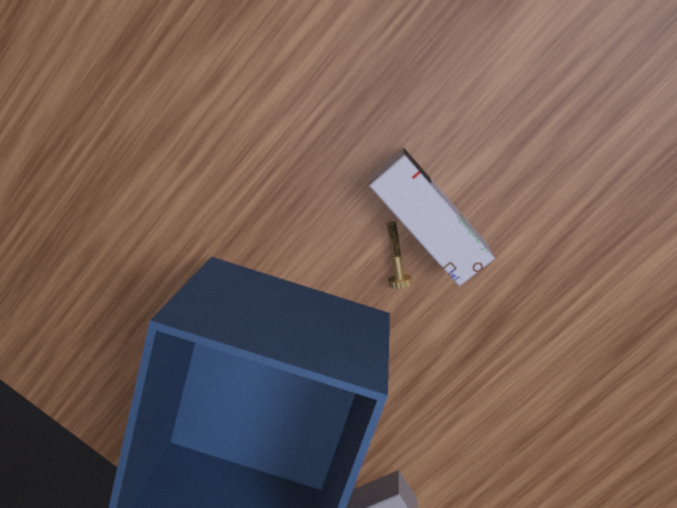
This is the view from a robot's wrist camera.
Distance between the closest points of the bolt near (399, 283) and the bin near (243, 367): 1.9 centimetres
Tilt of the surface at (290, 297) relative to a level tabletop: 90°
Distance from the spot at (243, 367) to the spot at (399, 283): 11.9 centimetres
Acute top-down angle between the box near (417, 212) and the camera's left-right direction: 48°
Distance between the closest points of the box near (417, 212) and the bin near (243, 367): 4.8 centimetres
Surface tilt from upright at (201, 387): 90°
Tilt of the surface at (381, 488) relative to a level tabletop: 90°
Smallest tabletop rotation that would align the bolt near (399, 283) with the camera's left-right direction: 81°
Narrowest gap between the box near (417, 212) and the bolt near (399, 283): 0.6 centimetres
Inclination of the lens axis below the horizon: 72°
